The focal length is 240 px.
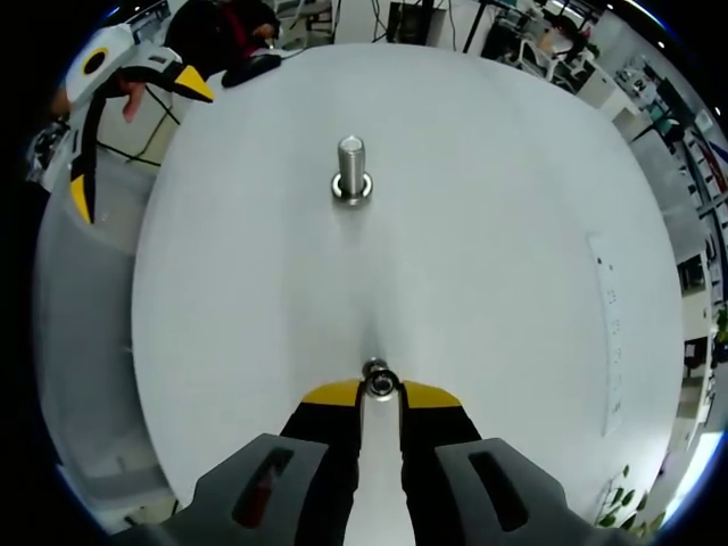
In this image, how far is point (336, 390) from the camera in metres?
0.09

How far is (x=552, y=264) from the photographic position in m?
0.21

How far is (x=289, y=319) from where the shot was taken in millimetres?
182

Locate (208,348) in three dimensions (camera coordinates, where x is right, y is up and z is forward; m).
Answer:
(-0.144, -0.062, 0.171)

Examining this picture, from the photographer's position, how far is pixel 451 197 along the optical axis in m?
0.21

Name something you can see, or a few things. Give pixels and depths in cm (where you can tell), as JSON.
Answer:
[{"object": "large upright bolt", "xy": [350, 171], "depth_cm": 16.3}, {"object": "small ring-shaped washer", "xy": [379, 380]}]

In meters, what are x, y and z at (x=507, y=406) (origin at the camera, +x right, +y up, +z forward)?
(0.123, -0.116, 0.171)

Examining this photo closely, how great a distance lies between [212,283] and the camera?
18.5 cm

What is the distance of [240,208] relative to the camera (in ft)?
0.67

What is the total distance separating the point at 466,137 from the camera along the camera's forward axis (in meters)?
0.24

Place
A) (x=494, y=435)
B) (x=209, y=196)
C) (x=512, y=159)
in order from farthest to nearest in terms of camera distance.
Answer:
1. (x=512, y=159)
2. (x=209, y=196)
3. (x=494, y=435)

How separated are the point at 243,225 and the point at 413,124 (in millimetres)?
215

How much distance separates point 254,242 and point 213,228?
5.4cm

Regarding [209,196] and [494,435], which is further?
[209,196]

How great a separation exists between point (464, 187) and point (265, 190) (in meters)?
0.20

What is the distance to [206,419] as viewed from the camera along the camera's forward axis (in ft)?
0.51

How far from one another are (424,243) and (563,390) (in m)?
0.22

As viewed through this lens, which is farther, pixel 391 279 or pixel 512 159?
pixel 512 159
